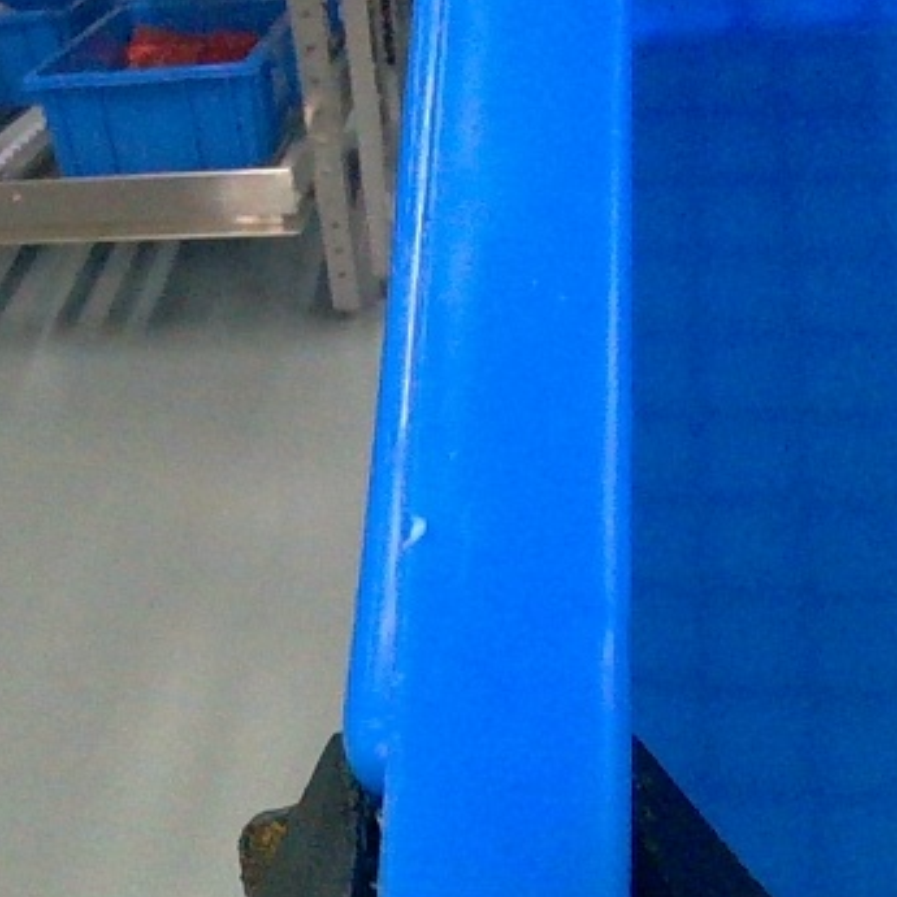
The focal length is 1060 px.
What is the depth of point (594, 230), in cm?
7.7
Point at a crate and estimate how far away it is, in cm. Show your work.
Position in the image: (123, 120)
Edge pixels: (32, 91), (294, 77)
Apparent size = sqrt((294 - 32)^2 + (91 - 77)^2) = 262 px
Real size ≈ 39.3 cm
Depth = focal length * real size / apparent size = 1060 * 39.3 / 262 = 159.0 cm
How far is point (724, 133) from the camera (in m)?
0.259
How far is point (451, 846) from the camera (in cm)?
6.6
